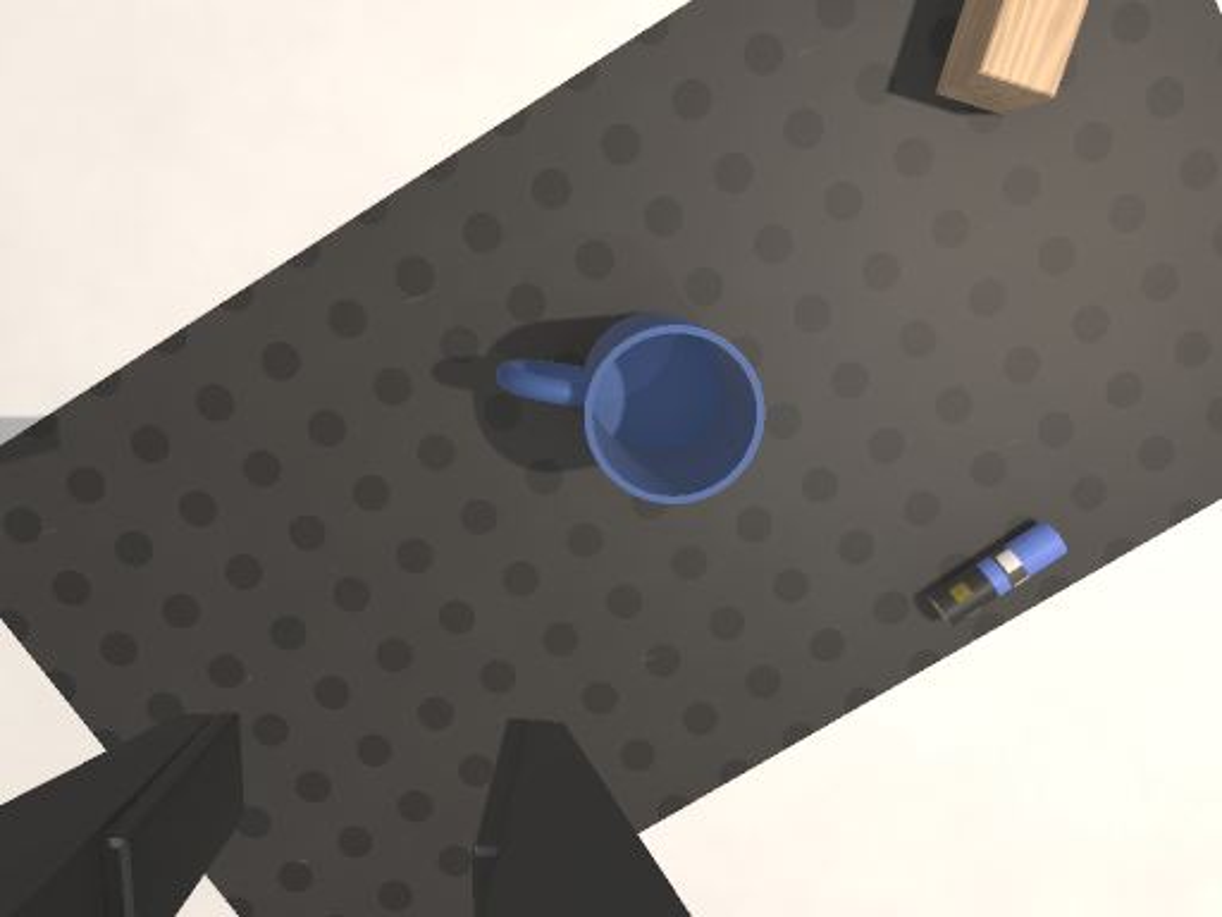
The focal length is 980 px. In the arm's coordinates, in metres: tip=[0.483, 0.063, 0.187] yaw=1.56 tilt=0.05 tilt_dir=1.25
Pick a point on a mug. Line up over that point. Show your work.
Mug: at (657, 404)
Spot straight below the gripper: (520, 395)
Error right in the image ≈ 0.060 m
Error up in the image ≈ -0.013 m
Image right, in the arm's axes = (cos(yaw), sin(yaw)) = (cos(1.56), sin(1.56)) = (0.011, 1.000)
Image up, in the arm's axes = (-sin(yaw), cos(yaw)) = (-1.000, 0.011)
Move = error right * image right + error up * image up = 0.060 * (0.011, 1.000) + (-0.013) * (-1.000, 0.011) = (0.014, 0.060) m
Goal = tip + move = (0.483, 0.063) + (0.014, 0.060) = (0.497, 0.123) m
Distance to move = sqrt(0.014^2 + 0.060^2) = 0.062 m
Lined up already (within 0.02 m)? 0.062 >= 0.02, so no
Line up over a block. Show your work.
Block: at (1010, 51)
Spot straight below the gripper: (520, 395)
Error right in the image ≈ 0.192 m
Error up in the image ≈ 0.136 m
Image right, in the arm's axes = (cos(yaw), sin(yaw)) = (cos(1.56), sin(1.56)) = (0.011, 1.000)
Image up, in the arm's axes = (-sin(yaw), cos(yaw)) = (-1.000, 0.011)
Move = error right * image right + error up * image up = 0.192 * (0.011, 1.000) + 0.136 * (-1.000, 0.011) = (-0.134, 0.193) m
Goal = tip + move = (0.483, 0.063) + (-0.134, 0.193) = (0.349, 0.256) m
Distance to move = sqrt((-0.134)^2 + 0.193^2) = 0.235 m
Lined up already (within 0.02 m)? 0.235 >= 0.02, so no
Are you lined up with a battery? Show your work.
Battery: at (998, 574)
Spot straight below the gripper: (520, 395)
Error right in the image ≈ 0.224 m
Error up in the image ≈ -0.090 m
Image right, in the arm's axes = (cos(yaw), sin(yaw)) = (cos(1.56), sin(1.56)) = (0.011, 1.000)
Image up, in the arm's axes = (-sin(yaw), cos(yaw)) = (-1.000, 0.011)
Move = error right * image right + error up * image up = 0.224 * (0.011, 1.000) + (-0.090) * (-1.000, 0.011) = (0.092, 0.223) m
Goal = tip + move = (0.483, 0.063) + (0.092, 0.223) = (0.575, 0.286) m
Distance to move = sqrt(0.092^2 + 0.223^2) = 0.241 m
Lined up (within 0.02 m)? 0.241 >= 0.02, so no
